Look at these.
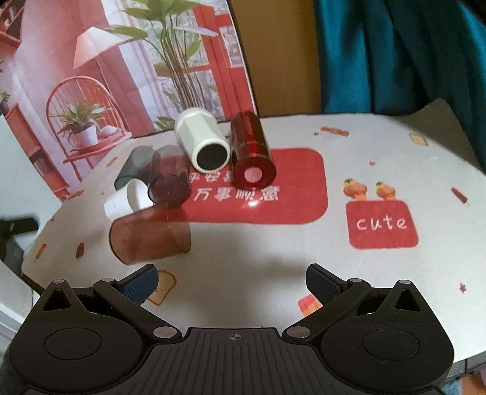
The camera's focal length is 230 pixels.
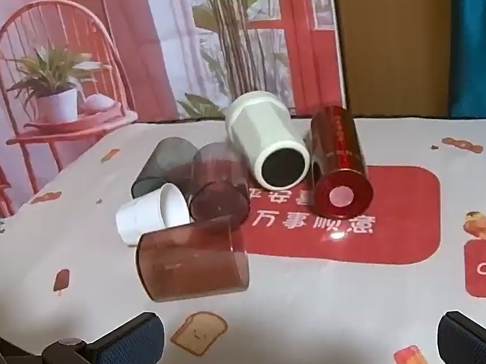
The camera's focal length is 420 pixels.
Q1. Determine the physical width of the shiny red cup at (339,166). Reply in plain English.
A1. The estimated width of the shiny red cup at (339,166) is 0.051 m.

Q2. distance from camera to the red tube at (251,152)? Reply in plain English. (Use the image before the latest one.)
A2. Seen from the camera, the red tube at (251,152) lies at a depth of 0.298 m.

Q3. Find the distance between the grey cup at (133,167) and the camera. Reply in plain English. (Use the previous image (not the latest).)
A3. The image puts the grey cup at (133,167) at a depth of 0.358 m.

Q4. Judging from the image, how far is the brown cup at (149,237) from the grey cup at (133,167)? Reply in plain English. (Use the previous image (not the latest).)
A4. distance from the brown cup at (149,237) to the grey cup at (133,167) is roughly 0.174 m

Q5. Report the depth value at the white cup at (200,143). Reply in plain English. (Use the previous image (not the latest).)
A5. The range from the camera to the white cup at (200,143) is 0.337 m.

